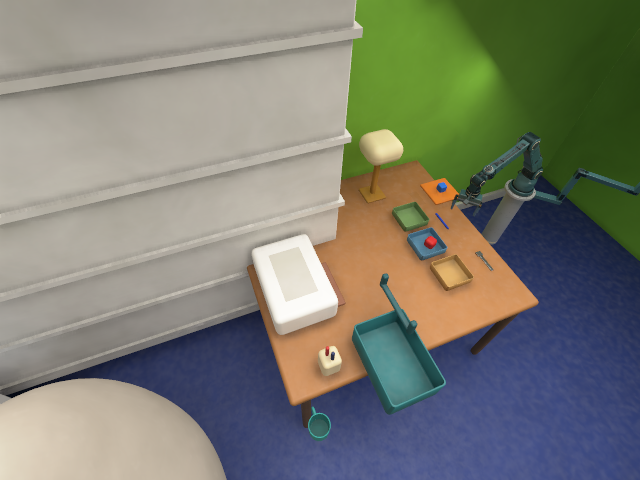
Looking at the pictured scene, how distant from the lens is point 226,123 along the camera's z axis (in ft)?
4.191

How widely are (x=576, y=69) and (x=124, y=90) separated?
9.436 ft

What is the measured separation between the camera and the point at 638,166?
278.0 centimetres

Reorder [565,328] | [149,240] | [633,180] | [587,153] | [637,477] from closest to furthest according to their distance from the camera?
[149,240], [637,477], [565,328], [633,180], [587,153]

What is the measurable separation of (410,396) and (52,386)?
1.318 m

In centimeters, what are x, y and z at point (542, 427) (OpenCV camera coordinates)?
(137.4, 115.8, 217.4)

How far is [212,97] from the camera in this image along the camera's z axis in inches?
46.74

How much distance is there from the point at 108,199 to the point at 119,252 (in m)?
0.312

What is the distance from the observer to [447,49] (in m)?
1.948

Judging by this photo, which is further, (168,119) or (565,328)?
(565,328)

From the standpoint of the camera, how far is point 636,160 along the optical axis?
2781 mm

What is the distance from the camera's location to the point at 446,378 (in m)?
2.345

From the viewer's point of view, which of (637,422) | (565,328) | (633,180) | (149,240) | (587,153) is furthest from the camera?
(587,153)

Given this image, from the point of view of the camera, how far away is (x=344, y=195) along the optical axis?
232.7cm

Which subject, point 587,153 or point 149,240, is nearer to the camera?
point 149,240

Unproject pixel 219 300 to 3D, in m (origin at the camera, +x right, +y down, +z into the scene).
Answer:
(-0.608, 0.366, 2.130)

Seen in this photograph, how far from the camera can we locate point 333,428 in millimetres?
2150

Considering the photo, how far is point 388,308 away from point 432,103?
1.317 metres

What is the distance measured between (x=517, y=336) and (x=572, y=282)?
2.487 feet

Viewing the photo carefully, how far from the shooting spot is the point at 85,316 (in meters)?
1.781

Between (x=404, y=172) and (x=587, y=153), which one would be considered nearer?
(x=404, y=172)

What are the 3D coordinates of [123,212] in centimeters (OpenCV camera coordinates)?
(-78.1, -10.9, 139.9)

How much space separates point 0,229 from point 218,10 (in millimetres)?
1082
